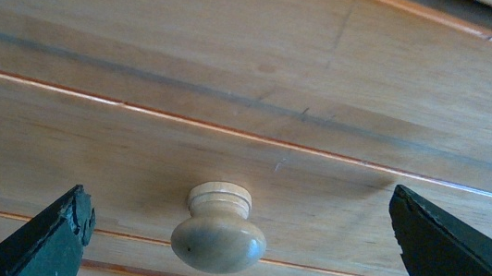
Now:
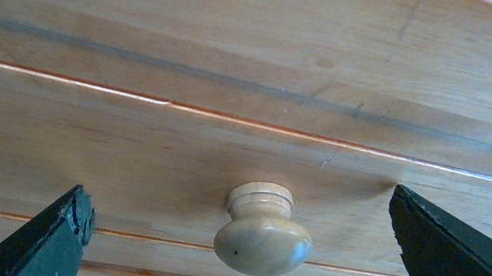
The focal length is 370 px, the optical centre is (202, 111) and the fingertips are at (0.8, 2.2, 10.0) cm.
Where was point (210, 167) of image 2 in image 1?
[168, 166]
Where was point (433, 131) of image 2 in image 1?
[380, 135]
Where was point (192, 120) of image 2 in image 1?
[145, 120]
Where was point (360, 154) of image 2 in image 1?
[312, 157]
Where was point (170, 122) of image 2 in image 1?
[124, 122]
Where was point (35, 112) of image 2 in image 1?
out of view
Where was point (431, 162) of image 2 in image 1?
[382, 166]
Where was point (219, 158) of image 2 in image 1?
[176, 158]
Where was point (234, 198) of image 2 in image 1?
[193, 197]
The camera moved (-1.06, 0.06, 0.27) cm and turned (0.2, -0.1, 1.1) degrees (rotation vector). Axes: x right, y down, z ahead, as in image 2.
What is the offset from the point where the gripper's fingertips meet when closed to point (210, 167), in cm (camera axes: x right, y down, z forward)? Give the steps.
Same point in image 1: (168, 166)
Lens distortion: small
With the camera's turn undone = (168, 166) rotated by (-0.2, 0.1, -1.1) degrees = (170, 168)
Shift in x = 170 - 210 = -40 px
Pixels from centre = 170 - 202 = -32 px
Depth = (focal length × move right - pixels from centre × move ahead) / shift = (370 × (-1.06) - (-32) × 0.27) / (-40) = (-392.2 - (-8.64)) / (-40) = -383.56 / (-40) = 9.6 cm
Right of the camera = (x - centre x) × depth / focal length = (210 - 202) × 9.6 / 370 = 0.2 cm
Down from the camera = (y - centre y) × depth / focal length = (167 - 111) × 9.6 / 370 = 1.5 cm
From the fingertips = (right, down, depth) - fingertips = (0.2, 1.5, 9.6) - (0.8, 2.2, 10.0) = (-0.6, -0.7, -0.4) cm
Between the fingers? yes
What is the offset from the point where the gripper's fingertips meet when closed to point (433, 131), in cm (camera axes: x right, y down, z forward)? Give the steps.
Same point in image 1: (380, 135)
Lens distortion: small
With the camera's turn undone = (380, 135) rotated by (-0.2, 0.1, -1.1) degrees = (381, 133)
Shift in x = 381 - 433 = -52 px
Pixels from centre = 381 - 202 = 179 px
Depth = (focal length × move right - pixels from centre × move ahead) / shift = (370 × (-1.06) - 179 × 0.27) / (-52) = (-392.2 - 48.33) / (-52) = -440.53 / (-52) = 8.5 cm
Right of the camera = (x - centre x) × depth / focal length = (433 - 202) × 8.5 / 370 = 5.3 cm
Down from the camera = (y - centre y) × depth / focal length = (131 - 111) × 8.5 / 370 = 0.5 cm
From the fingertips = (right, down, depth) - fingertips = (5.3, 0.5, 8.5) - (0.8, 2.2, 10.0) = (4.5, -1.7, -1.5) cm
Between the fingers? no
